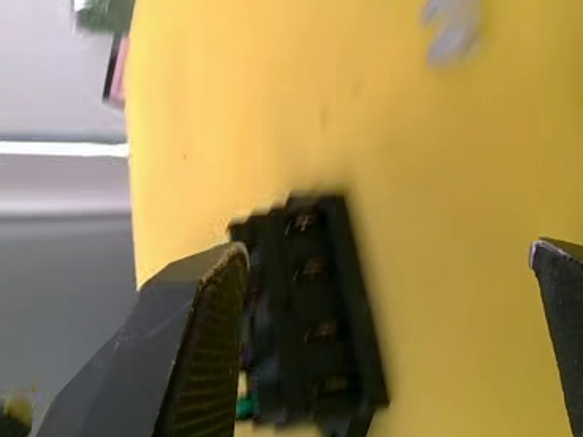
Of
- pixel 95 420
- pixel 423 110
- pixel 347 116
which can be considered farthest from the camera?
pixel 347 116

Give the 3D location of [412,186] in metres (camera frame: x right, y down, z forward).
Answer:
(0.030, -0.008, 0.154)

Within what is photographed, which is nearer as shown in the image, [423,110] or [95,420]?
[95,420]

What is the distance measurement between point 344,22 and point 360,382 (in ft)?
0.346

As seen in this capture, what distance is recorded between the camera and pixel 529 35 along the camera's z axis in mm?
112

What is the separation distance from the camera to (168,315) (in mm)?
72

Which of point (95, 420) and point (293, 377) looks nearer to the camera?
point (95, 420)

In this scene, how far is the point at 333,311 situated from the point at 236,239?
40mm

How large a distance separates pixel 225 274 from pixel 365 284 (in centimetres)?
9.7

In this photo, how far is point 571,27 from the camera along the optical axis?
103 mm

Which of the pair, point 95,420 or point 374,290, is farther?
point 374,290

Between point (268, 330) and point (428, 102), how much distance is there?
0.076m

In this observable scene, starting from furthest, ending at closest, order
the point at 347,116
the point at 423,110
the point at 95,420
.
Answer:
1. the point at 347,116
2. the point at 423,110
3. the point at 95,420

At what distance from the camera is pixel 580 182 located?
0.325 feet

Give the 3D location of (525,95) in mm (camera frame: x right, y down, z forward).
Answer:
(44, -23, 114)

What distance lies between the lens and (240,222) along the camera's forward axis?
19.5cm

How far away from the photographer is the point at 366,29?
0.573 feet

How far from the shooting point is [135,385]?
0.064 meters

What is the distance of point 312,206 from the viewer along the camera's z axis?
0.603ft

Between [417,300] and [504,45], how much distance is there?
66 millimetres

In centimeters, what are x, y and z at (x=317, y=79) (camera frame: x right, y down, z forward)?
(0.9, -4.7, 20.9)

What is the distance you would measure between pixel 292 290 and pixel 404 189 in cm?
4.3

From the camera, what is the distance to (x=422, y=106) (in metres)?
0.148
